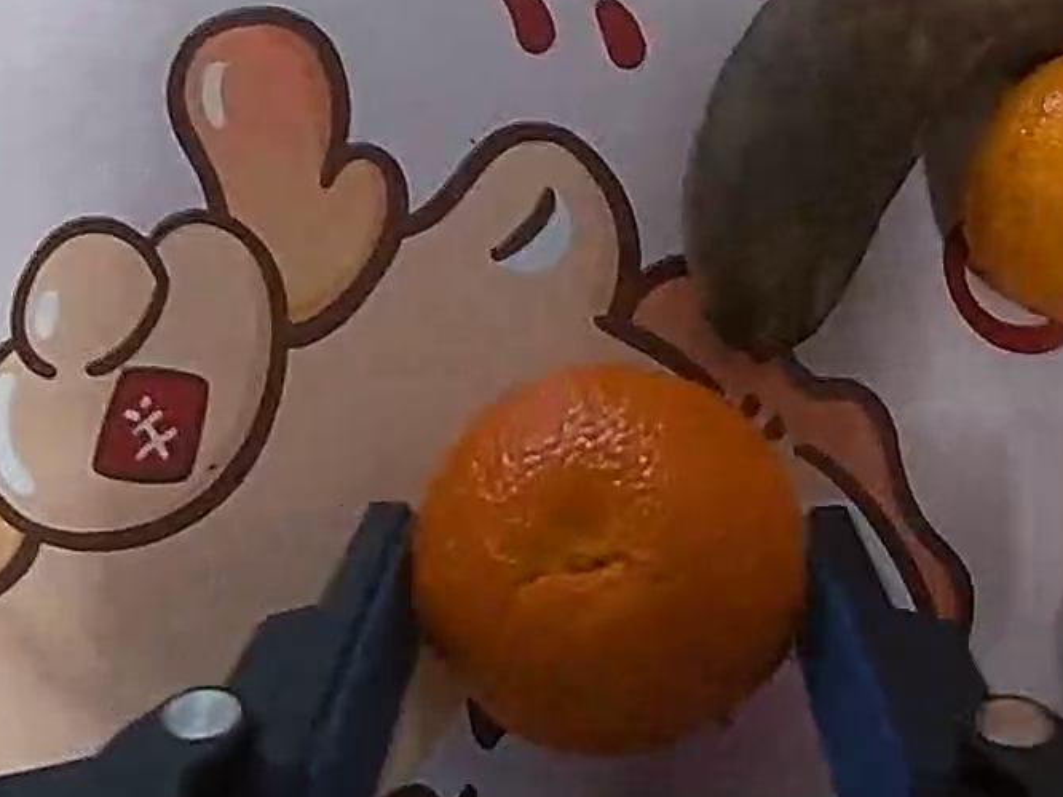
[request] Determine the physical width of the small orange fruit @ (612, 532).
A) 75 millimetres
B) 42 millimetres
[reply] B)
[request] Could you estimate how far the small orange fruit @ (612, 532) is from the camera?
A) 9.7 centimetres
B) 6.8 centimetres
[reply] A)
